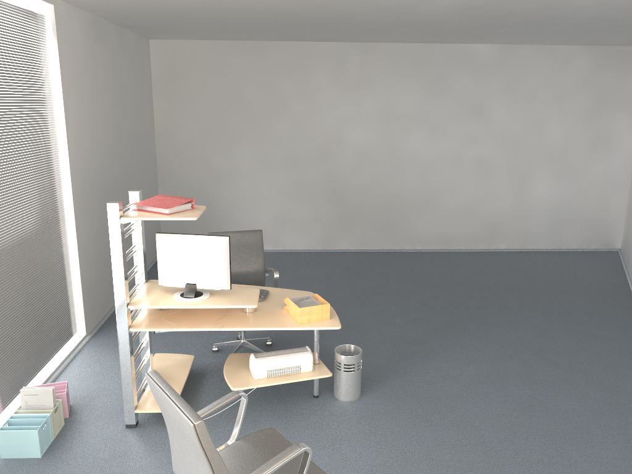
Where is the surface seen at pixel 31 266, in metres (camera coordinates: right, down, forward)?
(-2.18, 0.23, 4.19)

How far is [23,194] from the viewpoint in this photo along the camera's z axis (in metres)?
4.07

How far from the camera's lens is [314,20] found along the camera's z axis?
5549mm

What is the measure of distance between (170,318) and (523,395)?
2719 mm

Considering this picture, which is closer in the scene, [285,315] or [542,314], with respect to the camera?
[285,315]

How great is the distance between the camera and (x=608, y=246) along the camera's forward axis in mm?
8437

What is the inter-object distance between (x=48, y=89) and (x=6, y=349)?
6.93 feet

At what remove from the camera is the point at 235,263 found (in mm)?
4883

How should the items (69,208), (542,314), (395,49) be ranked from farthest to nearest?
(395,49) → (542,314) → (69,208)

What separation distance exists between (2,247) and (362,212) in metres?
5.23

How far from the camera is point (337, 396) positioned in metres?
4.14

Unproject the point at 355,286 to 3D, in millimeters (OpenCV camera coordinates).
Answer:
(478, 606, 6679)

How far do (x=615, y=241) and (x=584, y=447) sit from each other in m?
5.76

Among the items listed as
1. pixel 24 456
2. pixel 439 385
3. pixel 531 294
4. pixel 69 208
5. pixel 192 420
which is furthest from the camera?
pixel 531 294

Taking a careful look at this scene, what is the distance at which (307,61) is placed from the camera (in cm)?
759

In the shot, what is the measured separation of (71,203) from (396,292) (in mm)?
3659

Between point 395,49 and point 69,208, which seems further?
point 395,49

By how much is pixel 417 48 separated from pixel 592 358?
4.74 metres

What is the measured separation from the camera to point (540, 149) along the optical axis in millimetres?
8023

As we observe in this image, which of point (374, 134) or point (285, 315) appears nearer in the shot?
point (285, 315)

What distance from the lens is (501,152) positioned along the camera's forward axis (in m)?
8.01

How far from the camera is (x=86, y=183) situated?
5.13 meters

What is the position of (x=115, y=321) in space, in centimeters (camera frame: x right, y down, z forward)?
(-204, 86, 555)
